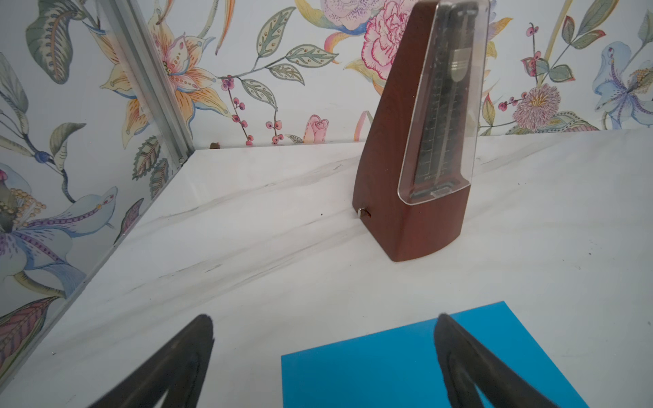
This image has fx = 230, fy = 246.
Q: If the gripper were to line up with the blue sheet seen at (x=389, y=370), would it shift left or right?
A: Right.
Q: Lining up with the brown metronome seen at (x=417, y=170) — what's the left/right and up/down move for the gripper? Roughly is fine.
A: 85 mm right, 19 mm up.
Q: In the eye-in-hand camera, how far vertically is the blue sheet seen at (x=389, y=370) from the gripper's approach line? Roughly is fine.
A: 93 mm down.
Q: Tool tip moves 20 mm along its heading. Still short of the blue sheet seen at (x=389, y=370) afterwards? Reply YES or NO.
A: YES.
Q: Tell me the along-axis distance from the gripper's tips to the brown metronome seen at (x=417, y=170). Roughly is fine.
A: 126 mm.
